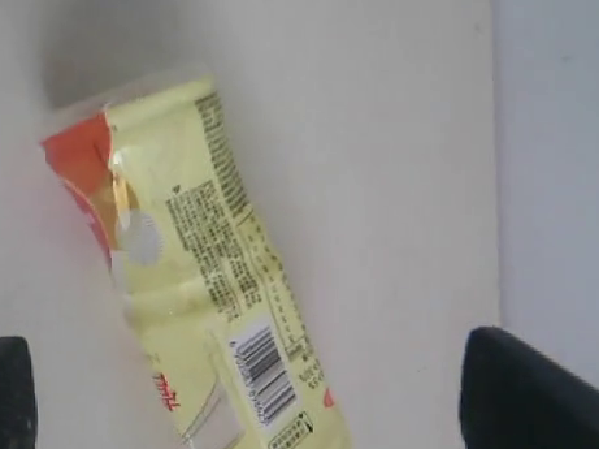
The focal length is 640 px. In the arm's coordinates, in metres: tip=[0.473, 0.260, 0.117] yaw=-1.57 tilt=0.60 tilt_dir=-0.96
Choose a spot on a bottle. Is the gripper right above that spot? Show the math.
Bottle: at (204, 305)
Going straight down, the gripper lands at: (49, 277)
Gap right in the image ≈ 0.036 m
Gap up in the image ≈ -0.003 m
Image right, in the arm's axes = (cos(yaw), sin(yaw)) = (cos(-1.57), sin(-1.57)) = (0.001, -1.000)
Image up, in the arm's axes = (-sin(yaw), cos(yaw)) = (1.000, 0.001)
Move = gap right * image right + gap up * image up = 0.036 * (0.001, -1.000) + (-0.003) * (1.000, 0.001) = (-0.003, -0.036) m
New position = tip + move = (0.473, 0.260) + (-0.003, -0.036) = (0.470, 0.224) m
Length of the move = sqrt((-0.003)^2 + (-0.036)^2) = 0.036 m
Lined up (within 0.02 m)? 0.036 >= 0.02, so no
